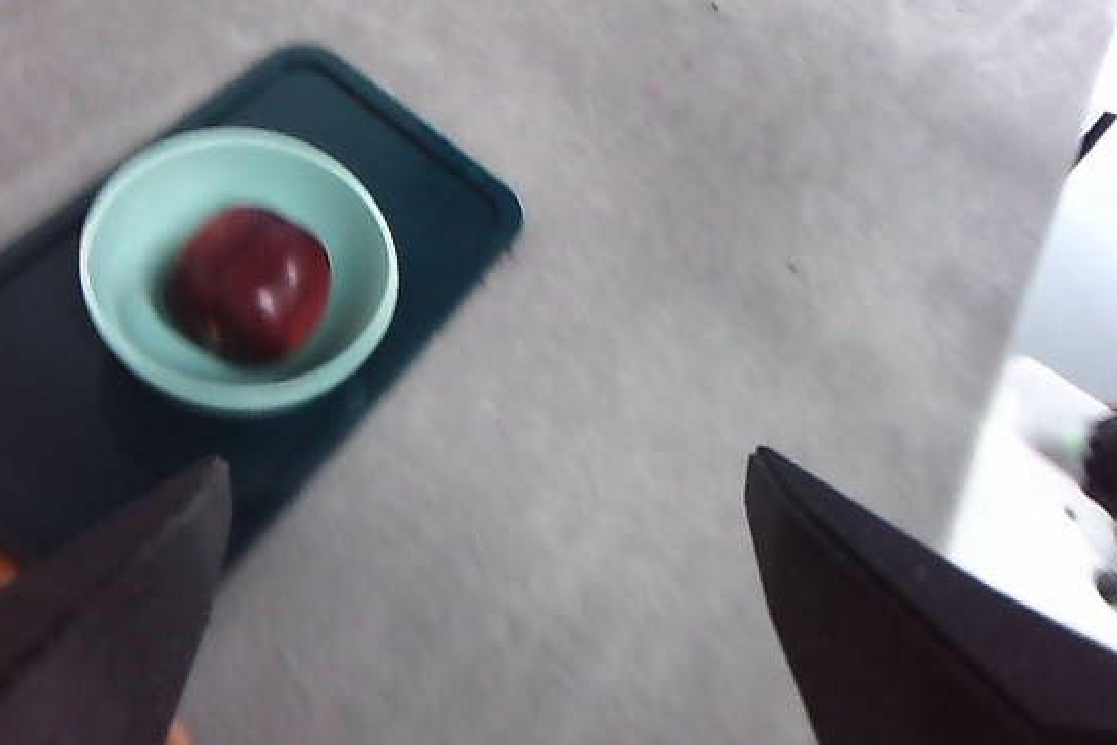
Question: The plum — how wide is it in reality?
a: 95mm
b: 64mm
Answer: b

